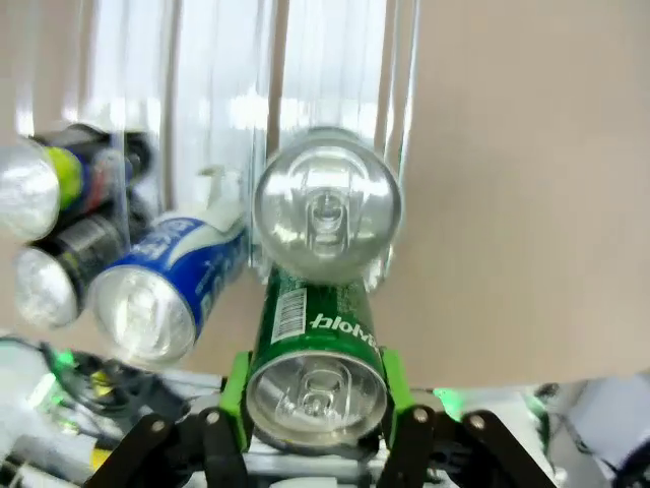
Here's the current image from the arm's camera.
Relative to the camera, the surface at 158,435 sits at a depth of 8.6 centimeters.
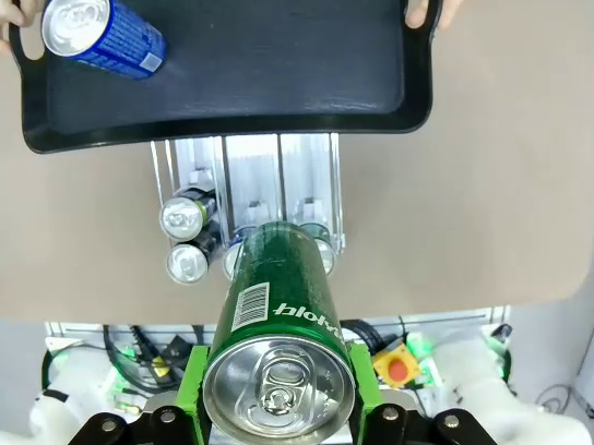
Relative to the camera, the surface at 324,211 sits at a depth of 55.9 centimeters.
